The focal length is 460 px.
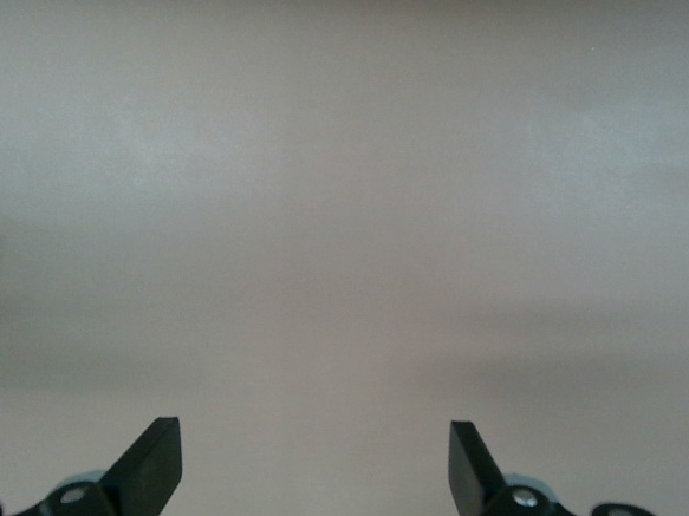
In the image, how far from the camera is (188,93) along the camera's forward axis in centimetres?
55.9

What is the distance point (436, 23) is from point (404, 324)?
1.205 ft

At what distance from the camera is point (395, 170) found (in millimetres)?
561

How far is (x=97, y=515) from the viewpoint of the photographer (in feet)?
0.33

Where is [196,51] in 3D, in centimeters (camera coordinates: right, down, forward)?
(-17.8, -25.0, 55.5)

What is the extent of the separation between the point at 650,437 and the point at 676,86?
442 mm

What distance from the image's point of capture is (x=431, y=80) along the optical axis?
0.55m

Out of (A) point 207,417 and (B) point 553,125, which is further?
(A) point 207,417

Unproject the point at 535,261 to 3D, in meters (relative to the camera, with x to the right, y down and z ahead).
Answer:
(0.239, 0.004, 0.566)

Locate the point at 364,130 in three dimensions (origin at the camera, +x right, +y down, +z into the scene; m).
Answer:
(0.024, -0.155, 0.558)

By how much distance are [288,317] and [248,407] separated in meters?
0.13

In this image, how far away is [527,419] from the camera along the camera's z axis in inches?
22.84

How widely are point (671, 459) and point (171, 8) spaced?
84.7 cm

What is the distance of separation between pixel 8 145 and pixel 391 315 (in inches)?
20.47

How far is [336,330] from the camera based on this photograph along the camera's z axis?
0.58 m

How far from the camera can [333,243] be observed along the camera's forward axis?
56.9 cm

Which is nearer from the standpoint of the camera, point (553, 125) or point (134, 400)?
point (553, 125)

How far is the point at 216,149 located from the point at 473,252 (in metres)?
0.34

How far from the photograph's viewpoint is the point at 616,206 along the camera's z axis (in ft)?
1.83

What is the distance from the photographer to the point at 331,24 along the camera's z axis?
549mm
